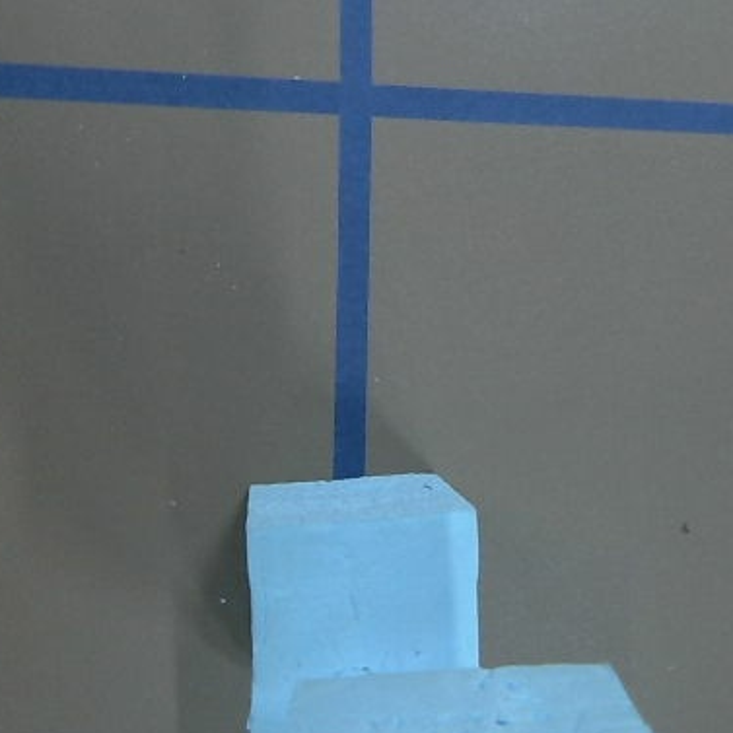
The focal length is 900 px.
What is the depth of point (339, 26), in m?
0.277
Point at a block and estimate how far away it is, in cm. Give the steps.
Position in the image: (364, 564)
Endpoints: (254, 625), (478, 622)
Span in pixels = sqrt((478 - 254)^2 + (625 - 622)^2) = 224 px
Real span ≈ 5.6 cm
Depth = focal length * real span / span in pixels = 900 * 5.6 / 224 = 22.5 cm
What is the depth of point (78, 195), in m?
0.267
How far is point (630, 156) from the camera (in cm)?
29.4
